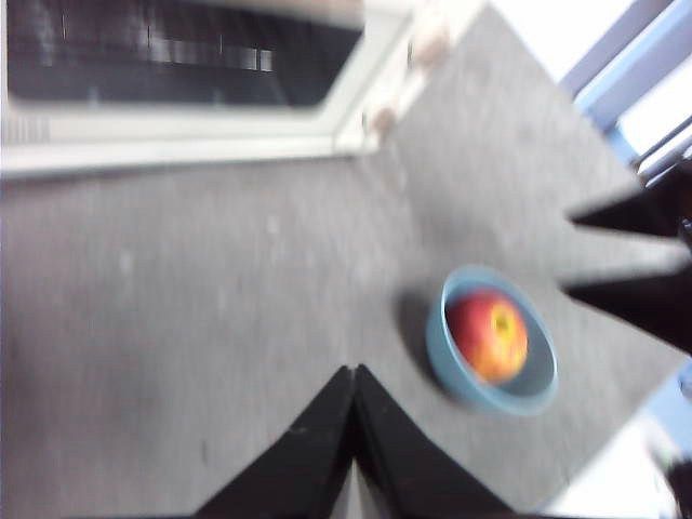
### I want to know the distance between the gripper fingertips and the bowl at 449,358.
Approx. 0.282 m.

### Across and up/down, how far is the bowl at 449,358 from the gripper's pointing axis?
Right 0.075 m / down 0.139 m.

